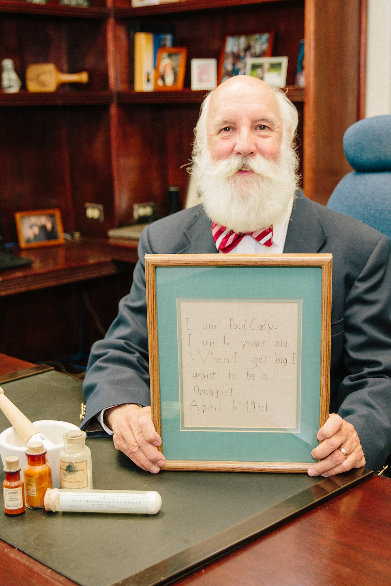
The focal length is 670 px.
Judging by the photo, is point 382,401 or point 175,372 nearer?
point 175,372

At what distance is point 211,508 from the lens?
906 mm

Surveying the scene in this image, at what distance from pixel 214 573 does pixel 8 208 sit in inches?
115

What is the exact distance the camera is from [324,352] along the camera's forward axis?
950mm

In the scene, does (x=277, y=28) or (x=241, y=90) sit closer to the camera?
(x=241, y=90)

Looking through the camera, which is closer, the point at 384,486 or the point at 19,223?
the point at 384,486

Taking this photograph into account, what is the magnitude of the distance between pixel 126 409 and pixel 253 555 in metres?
0.42

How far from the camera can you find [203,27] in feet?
10.9

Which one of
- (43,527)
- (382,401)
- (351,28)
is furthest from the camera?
(351,28)

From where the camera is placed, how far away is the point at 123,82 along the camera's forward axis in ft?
10.9

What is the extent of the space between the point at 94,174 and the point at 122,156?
7.9 inches

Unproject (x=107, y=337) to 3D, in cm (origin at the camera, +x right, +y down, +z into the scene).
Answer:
(-19, 10, 145)

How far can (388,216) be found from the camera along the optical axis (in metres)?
1.62

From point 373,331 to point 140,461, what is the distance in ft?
1.80

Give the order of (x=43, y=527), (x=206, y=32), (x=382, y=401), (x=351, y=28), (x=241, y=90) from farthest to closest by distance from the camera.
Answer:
1. (x=206, y=32)
2. (x=351, y=28)
3. (x=241, y=90)
4. (x=382, y=401)
5. (x=43, y=527)

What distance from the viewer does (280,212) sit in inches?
55.5

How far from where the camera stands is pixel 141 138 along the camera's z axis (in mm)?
3508

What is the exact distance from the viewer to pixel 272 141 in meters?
1.44

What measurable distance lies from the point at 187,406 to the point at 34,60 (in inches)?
113

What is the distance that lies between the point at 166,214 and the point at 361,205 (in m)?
2.01

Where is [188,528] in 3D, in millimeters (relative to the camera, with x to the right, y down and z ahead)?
(-9, 305, 862)

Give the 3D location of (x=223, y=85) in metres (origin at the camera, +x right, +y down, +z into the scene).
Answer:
(0.06, -0.46, 1.47)

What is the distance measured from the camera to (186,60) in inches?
134
